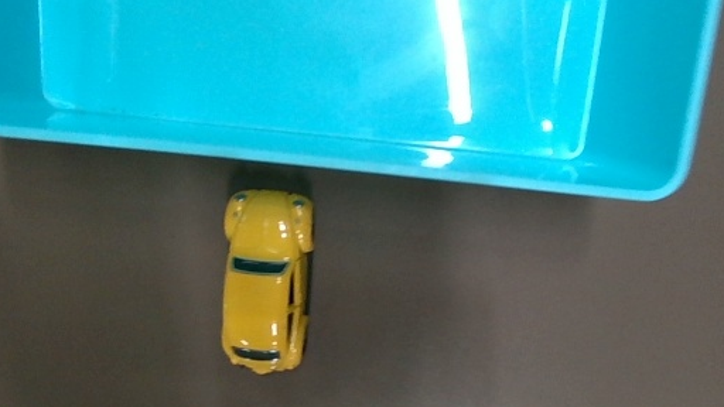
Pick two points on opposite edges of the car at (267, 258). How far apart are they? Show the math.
Actual size ≈ 10.3 cm
Endpoints: (266, 372), (269, 190)
Size in the image = √((269 - 266)² + (372 - 190)²) = 182 px
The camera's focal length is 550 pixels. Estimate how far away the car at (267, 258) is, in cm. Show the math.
Depth = focal length · actual size / size in the image = 550 · 10.3 / 182 = 31.1 cm
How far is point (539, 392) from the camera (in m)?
0.341
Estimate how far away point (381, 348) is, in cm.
33.3
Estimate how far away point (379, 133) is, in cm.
30.5
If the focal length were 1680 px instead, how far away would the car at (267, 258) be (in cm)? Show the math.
Depth = focal length · actual size / size in the image = 1680 · 10.3 / 182 = 95.1 cm
